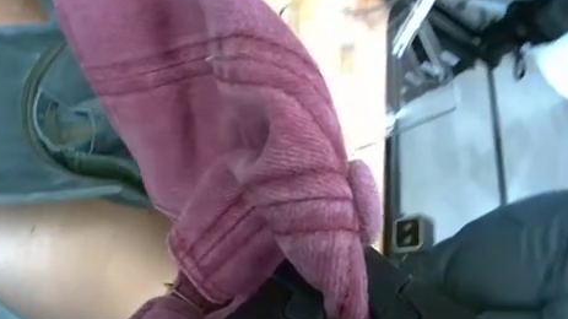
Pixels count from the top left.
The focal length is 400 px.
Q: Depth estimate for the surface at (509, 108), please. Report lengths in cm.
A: 263.3 cm
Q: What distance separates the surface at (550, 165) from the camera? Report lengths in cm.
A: 267.0 cm
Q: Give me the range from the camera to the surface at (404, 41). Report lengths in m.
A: 0.694 m
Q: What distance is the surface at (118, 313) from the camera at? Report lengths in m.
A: 0.341 m
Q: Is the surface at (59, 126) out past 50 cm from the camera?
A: no
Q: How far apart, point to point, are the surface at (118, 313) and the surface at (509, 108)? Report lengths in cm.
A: 285.3 cm
